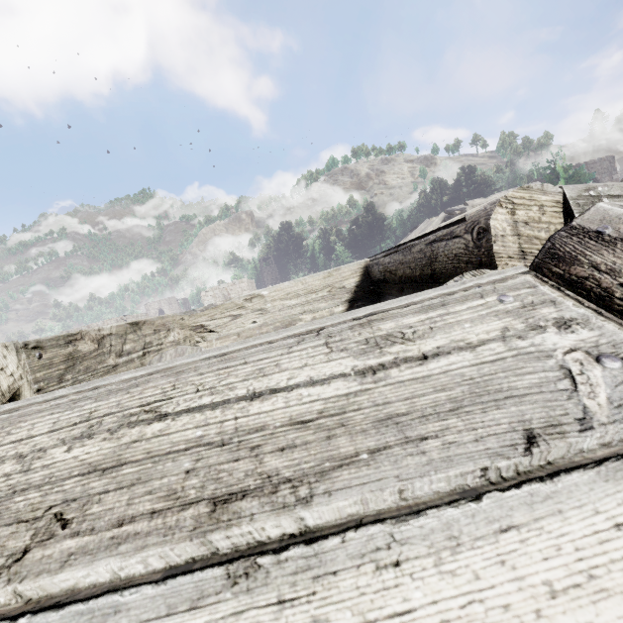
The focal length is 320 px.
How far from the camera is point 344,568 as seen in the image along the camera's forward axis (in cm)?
51

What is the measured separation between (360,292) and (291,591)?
313 cm

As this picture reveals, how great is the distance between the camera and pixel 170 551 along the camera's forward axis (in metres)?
0.58

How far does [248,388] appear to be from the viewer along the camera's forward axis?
2.87ft

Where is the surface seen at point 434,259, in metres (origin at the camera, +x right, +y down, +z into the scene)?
(0.68, -0.28, 1.75)

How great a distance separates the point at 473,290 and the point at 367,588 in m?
0.84

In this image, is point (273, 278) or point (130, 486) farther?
point (273, 278)

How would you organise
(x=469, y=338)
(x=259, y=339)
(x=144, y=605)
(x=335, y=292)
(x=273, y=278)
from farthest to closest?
(x=273, y=278)
(x=335, y=292)
(x=259, y=339)
(x=469, y=338)
(x=144, y=605)

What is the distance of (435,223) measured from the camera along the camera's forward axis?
20742 millimetres

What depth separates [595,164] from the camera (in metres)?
33.1

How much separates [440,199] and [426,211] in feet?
13.6

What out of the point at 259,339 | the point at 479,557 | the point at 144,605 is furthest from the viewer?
the point at 259,339

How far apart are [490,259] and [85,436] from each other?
1486mm

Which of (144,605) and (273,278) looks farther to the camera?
(273,278)

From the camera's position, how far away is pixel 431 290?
1057 millimetres

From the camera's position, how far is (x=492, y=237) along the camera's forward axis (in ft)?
3.98

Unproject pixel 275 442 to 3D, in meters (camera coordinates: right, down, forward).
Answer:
(-0.08, 0.30, 0.72)

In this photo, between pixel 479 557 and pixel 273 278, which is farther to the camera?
pixel 273 278

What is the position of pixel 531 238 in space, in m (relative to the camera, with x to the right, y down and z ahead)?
(0.84, -0.28, 1.22)

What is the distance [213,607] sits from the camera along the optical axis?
0.50 m

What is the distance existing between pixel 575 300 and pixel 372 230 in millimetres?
63902

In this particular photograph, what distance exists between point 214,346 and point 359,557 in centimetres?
319

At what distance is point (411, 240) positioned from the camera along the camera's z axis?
2.07m
